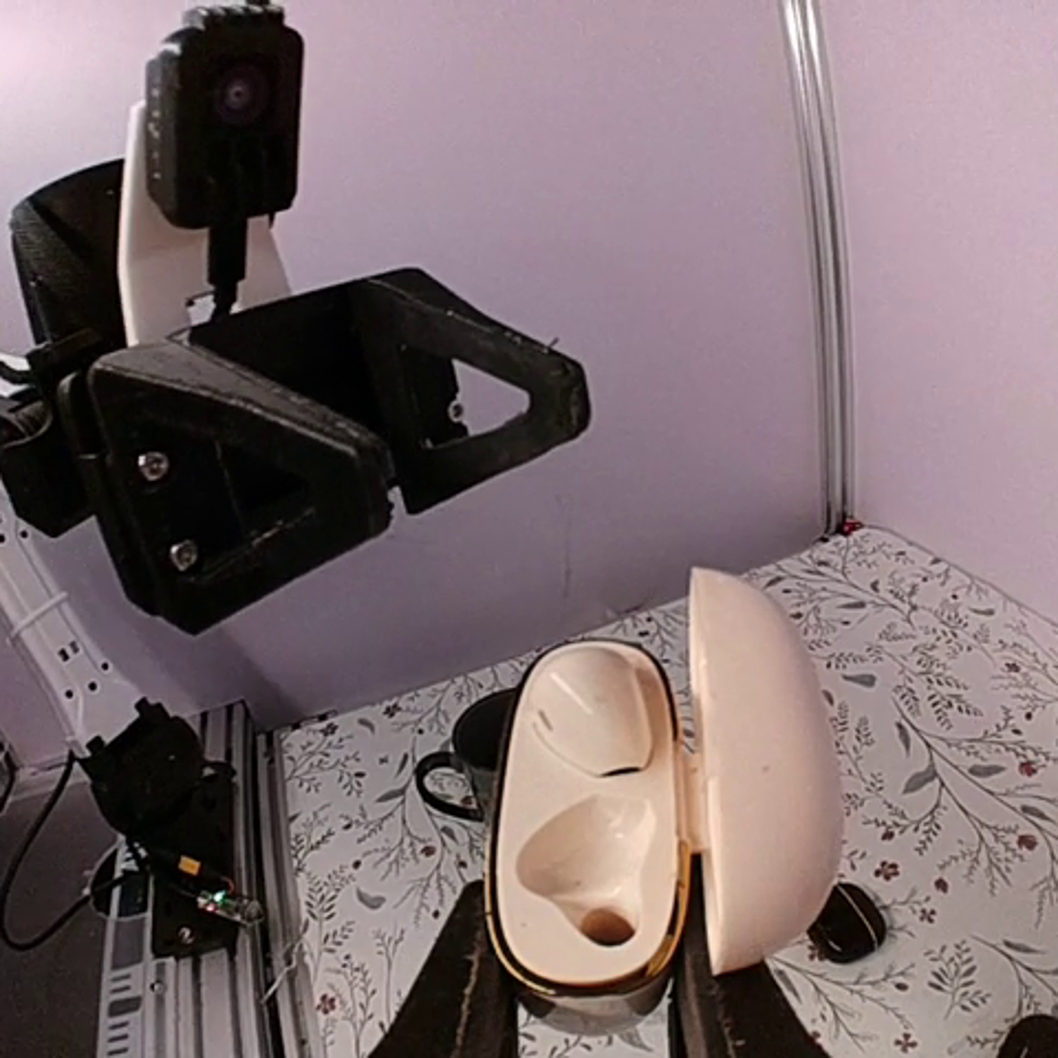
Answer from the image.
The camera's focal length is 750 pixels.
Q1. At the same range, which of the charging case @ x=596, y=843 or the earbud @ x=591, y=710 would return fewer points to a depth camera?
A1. The earbud

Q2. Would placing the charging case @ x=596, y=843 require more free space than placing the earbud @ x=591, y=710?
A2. Yes

